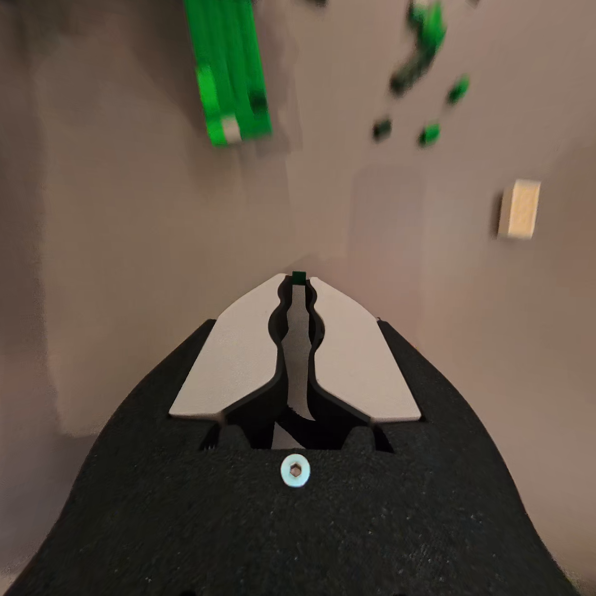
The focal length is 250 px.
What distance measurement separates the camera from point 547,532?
18.0 centimetres

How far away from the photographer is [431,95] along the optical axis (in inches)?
7.03

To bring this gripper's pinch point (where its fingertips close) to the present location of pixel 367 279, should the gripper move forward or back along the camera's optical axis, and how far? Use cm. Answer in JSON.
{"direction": "forward", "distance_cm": 3.9}

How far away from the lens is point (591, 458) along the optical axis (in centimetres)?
17.9

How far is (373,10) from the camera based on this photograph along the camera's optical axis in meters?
0.18

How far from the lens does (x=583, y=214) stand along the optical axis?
0.581 ft

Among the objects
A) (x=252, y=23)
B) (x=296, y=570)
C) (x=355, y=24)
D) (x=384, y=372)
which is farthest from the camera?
(x=355, y=24)

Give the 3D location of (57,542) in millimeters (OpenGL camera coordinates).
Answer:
(-42, -42, -43)

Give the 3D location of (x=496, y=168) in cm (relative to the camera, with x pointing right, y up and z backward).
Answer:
(14.2, 9.3, -17.8)

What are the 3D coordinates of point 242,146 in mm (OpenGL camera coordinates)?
(-41, 111, -183)

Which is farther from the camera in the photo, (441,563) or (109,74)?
(109,74)

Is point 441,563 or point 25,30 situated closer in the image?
point 441,563

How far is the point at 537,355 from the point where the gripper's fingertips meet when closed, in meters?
0.18

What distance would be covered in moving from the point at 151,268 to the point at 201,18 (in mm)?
146

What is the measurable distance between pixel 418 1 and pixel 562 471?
342 millimetres

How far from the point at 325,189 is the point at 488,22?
0.532 feet

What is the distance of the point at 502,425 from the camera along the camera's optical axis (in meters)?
0.18

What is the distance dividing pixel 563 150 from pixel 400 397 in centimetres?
23.4

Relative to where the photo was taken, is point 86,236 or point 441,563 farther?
point 86,236

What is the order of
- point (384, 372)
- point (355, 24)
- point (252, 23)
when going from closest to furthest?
point (384, 372) → point (252, 23) → point (355, 24)

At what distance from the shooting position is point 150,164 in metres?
0.18

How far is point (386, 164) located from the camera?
0.593 feet

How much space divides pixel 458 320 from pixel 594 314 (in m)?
0.10

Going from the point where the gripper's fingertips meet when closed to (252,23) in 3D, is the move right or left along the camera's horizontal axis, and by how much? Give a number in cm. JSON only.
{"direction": "left", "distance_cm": 2.2}

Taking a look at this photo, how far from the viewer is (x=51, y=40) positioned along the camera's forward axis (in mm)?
185

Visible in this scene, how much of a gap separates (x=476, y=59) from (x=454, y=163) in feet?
0.24

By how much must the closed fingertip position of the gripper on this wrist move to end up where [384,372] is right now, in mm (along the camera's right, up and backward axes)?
(26, -32, 69)
